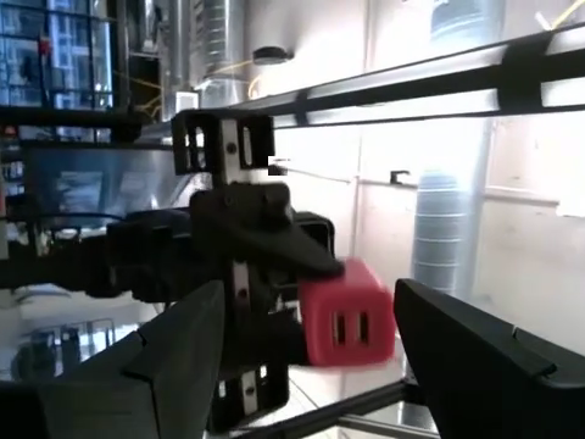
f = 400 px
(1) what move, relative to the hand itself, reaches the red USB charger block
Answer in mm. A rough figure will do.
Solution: 18 mm right, 28 mm down, 31 mm forward
